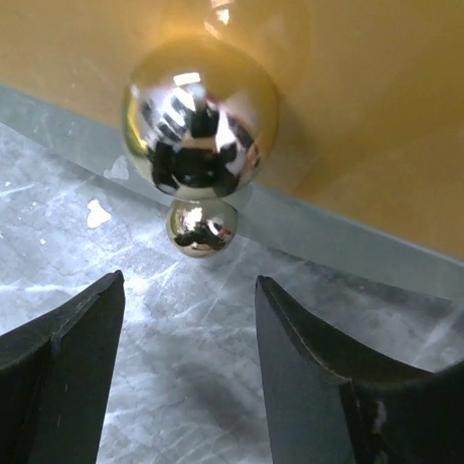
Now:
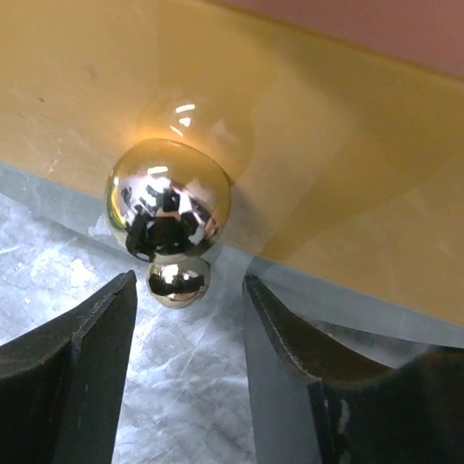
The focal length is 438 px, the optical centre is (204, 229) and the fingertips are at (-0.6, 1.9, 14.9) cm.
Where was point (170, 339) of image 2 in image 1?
[191, 286]
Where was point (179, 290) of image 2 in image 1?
[202, 239]
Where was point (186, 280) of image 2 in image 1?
[210, 228]
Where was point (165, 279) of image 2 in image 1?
[187, 225]
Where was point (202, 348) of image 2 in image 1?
[225, 297]
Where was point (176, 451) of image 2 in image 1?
[194, 399]
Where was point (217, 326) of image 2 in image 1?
[241, 274]
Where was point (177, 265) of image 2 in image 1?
[201, 210]
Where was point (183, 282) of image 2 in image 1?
[206, 230]
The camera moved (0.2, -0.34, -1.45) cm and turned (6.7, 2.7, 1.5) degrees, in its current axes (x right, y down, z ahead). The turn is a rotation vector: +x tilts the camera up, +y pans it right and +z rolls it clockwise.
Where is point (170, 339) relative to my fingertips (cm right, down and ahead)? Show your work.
Match in image 1: (191, 286)
Lens distortion: small
Without the rotation = (191, 286) rotated by (-6.7, -2.7, -1.5) degrees = (172, 340)
Disparity in x = 172 − 170 = 2 px, too small to triangulate
Depth by eye ≈ 20.4 cm
Right of the camera = (x − centre x) × depth ÷ focal length = (170 − 204) × 20.4 ÷ 438 = -1.6 cm
Down from the camera = (y − centre y) × depth ÷ focal length = (339 − 229) × 20.4 ÷ 438 = 5.1 cm
Offset = (right, down, depth) − fingertips = (-1.6, 5.1, 20.4) − (-0.6, 1.9, 14.9) = (-1.0, 3.2, 5.5) cm
Would the fingertips close on that exact spot? no
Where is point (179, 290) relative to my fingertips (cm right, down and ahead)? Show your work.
Match in image 1: (202, 239)
Lens distortion: small
Without the rotation = (202, 239) rotated by (-6.7, -2.7, -1.5) degrees = (182, 291)
Disparity in x = 182 − 179 = 3 px, too small to triangulate
Depth by eye ≈ 14.2 cm
Right of the camera = (x − centre x) × depth ÷ focal length = (179 − 204) × 14.2 ÷ 438 = -0.8 cm
Down from the camera = (y − centre y) × depth ÷ focal length = (290 − 229) × 14.2 ÷ 438 = 2.0 cm
Offset = (right, down, depth) − fingertips = (-0.8, 2.0, 14.2) − (-0.6, 1.9, 14.9) = (-0.2, 0.1, -0.7) cm
Would the fingertips close on that exact spot? yes
